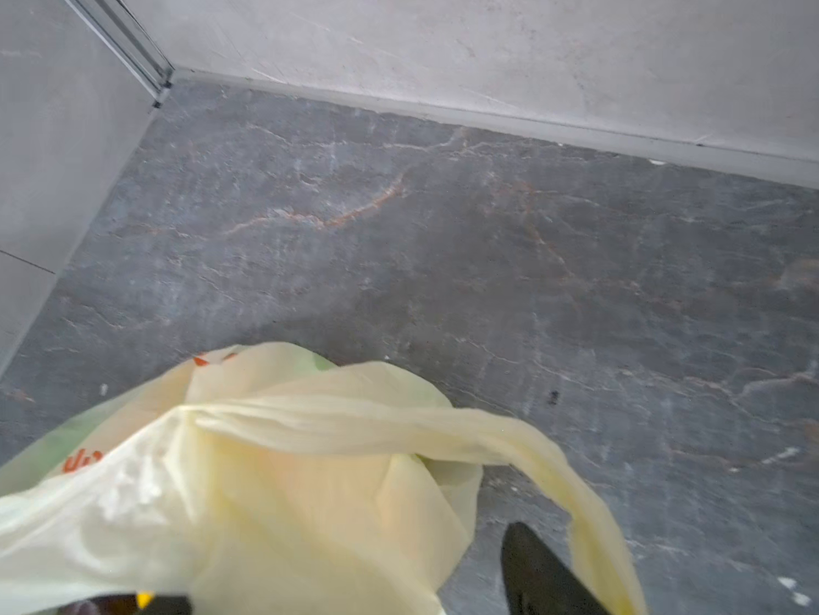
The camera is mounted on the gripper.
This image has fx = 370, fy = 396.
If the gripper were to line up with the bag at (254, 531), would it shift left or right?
Left
